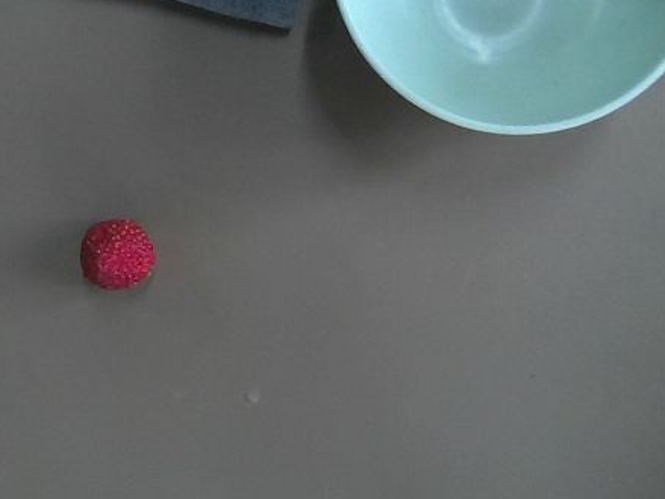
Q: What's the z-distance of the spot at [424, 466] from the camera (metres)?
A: About 0.320 metres from the camera.
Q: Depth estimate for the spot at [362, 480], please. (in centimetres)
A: 32.3 centimetres or so.
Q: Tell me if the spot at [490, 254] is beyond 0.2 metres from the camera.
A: Yes.
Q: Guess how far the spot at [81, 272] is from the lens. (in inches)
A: Maybe 12.7 inches.
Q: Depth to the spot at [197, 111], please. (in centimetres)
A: 31.3 centimetres or so.
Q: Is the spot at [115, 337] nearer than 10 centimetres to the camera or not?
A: No.
